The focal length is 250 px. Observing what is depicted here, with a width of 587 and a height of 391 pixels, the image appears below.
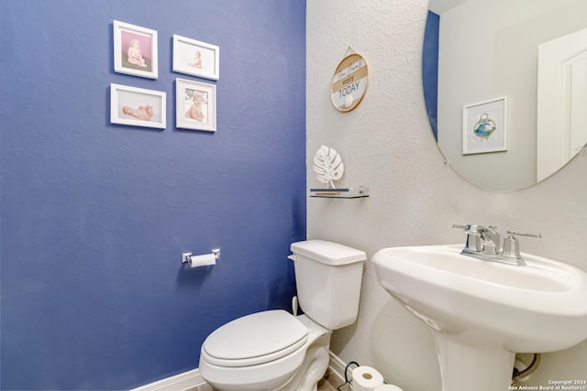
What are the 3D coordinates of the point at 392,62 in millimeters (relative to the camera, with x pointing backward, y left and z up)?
(-1101, -430, 580)

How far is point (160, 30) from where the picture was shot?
123cm

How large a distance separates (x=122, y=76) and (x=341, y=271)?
4.38 feet

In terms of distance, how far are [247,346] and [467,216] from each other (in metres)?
0.96

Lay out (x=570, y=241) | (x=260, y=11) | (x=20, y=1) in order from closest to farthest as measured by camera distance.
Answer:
(x=570, y=241) → (x=20, y=1) → (x=260, y=11)

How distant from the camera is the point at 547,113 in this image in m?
0.70

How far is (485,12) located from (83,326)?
196cm

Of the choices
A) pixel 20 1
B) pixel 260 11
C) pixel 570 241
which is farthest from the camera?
pixel 260 11

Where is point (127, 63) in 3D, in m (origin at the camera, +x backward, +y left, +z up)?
(-1.15, 0.75, 0.60)

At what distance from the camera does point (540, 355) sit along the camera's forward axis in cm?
71

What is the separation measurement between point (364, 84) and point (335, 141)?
1.06ft

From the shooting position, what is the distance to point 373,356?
1199 mm

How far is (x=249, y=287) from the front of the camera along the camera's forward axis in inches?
58.6

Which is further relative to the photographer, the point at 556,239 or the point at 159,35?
the point at 159,35

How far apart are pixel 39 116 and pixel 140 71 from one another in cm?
44

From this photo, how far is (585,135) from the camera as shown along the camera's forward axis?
0.64 m

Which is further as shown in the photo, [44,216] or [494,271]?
[44,216]

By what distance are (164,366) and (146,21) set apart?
1696 millimetres

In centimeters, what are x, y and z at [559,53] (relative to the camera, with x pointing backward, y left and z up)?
(-68, -71, 38)

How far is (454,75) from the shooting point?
0.91m

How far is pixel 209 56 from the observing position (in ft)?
4.38

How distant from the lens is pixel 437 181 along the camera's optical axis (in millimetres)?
951
